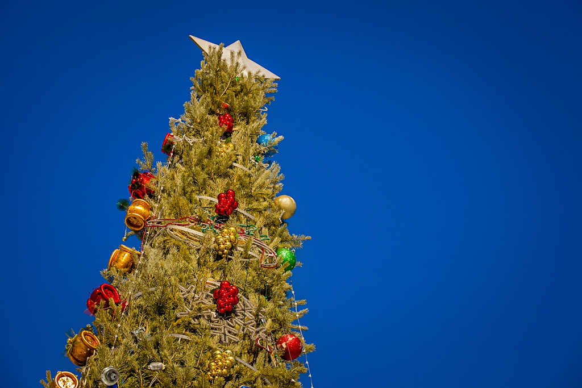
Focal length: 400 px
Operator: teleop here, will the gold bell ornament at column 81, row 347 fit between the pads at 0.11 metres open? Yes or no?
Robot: no
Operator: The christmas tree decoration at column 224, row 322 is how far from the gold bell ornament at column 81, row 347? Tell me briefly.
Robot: Looks like 1.10 metres.
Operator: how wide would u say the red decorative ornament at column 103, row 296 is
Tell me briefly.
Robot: Around 0.27 metres across.
